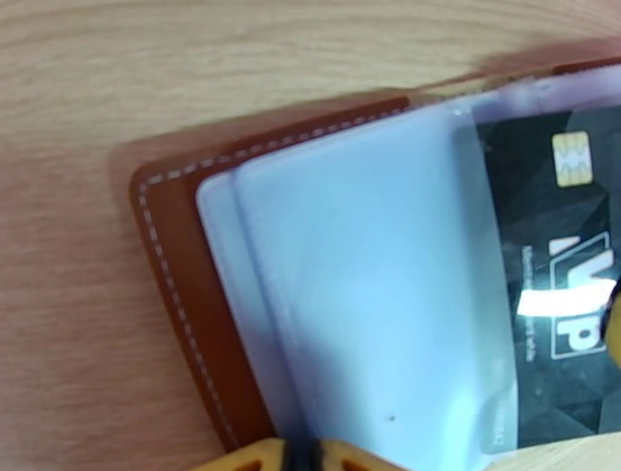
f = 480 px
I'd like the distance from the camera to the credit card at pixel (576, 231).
0.095 m
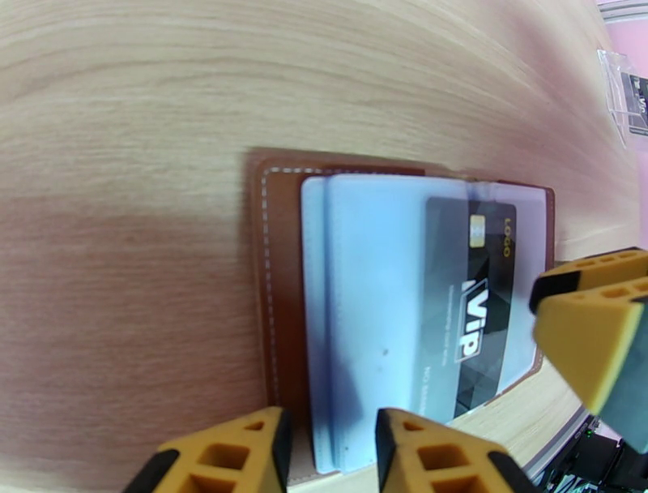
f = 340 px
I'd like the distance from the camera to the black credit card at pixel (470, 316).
0.115 m
